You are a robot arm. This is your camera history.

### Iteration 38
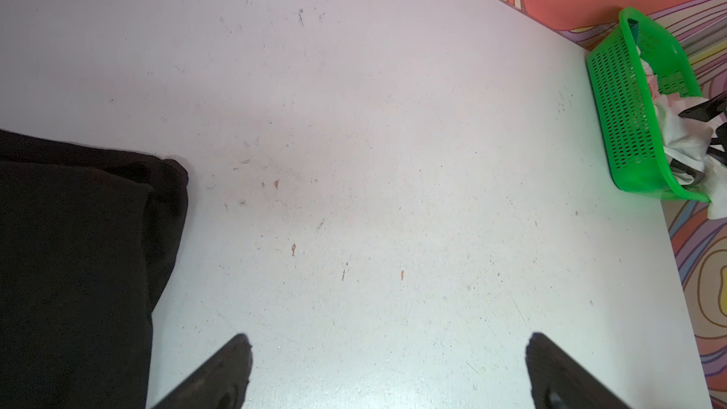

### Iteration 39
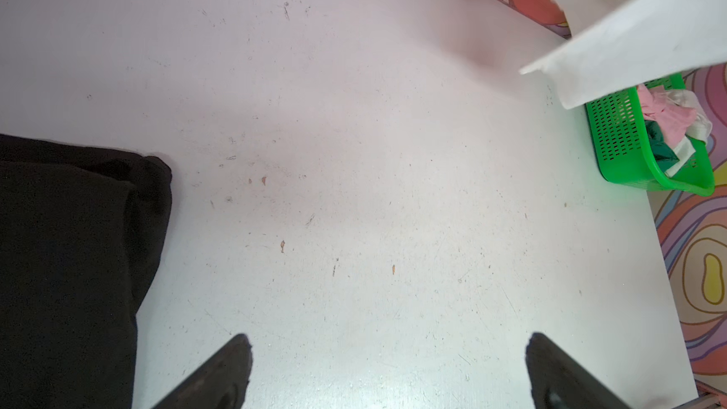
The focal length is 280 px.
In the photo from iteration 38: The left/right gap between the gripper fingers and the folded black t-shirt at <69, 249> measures 8 inches left.

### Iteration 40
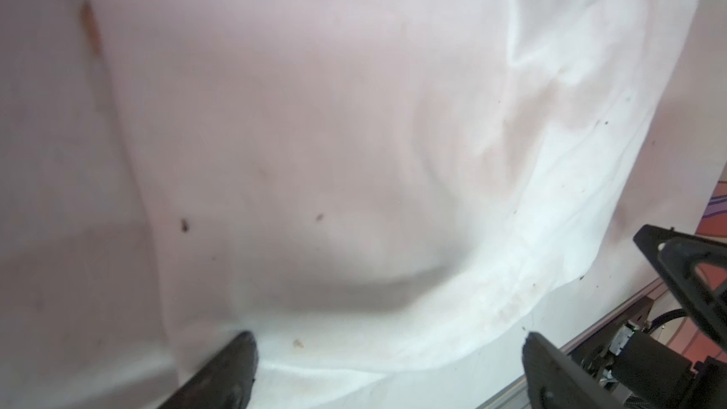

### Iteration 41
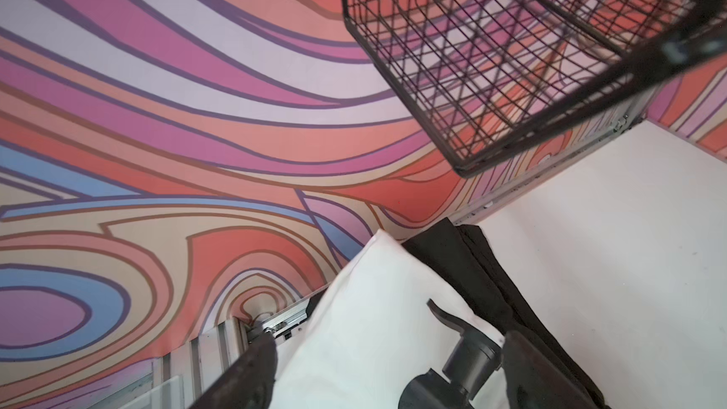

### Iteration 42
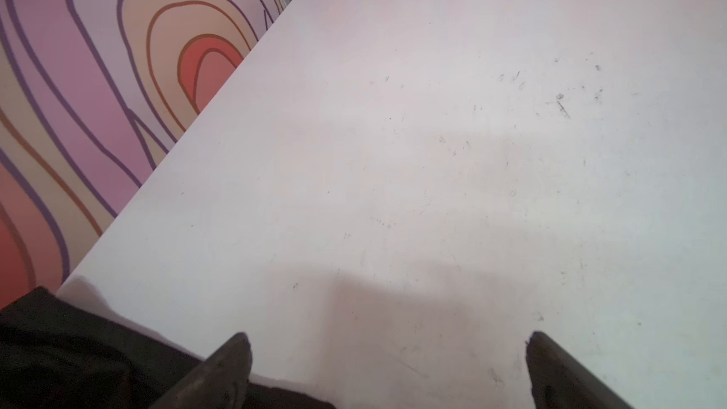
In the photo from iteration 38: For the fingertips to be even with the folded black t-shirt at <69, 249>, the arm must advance 3 inches.
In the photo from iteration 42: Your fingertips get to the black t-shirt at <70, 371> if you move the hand 6 inches left, 2 inches down and 1 inch forward.
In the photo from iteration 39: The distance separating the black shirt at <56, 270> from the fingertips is 8 inches.
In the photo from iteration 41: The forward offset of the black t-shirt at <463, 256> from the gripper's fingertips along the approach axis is 7 inches.
